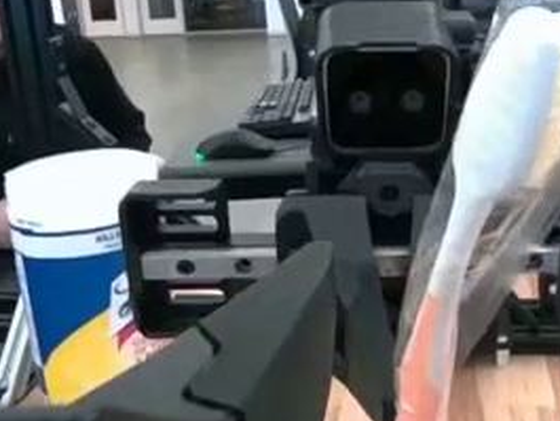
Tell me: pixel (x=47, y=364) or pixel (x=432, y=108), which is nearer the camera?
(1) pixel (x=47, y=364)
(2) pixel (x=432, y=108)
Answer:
2
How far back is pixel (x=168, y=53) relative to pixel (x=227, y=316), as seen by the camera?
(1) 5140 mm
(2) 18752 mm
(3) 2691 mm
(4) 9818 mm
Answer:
1
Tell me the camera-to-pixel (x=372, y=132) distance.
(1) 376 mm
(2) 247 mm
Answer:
2
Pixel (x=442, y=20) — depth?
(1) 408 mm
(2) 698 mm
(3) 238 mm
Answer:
3
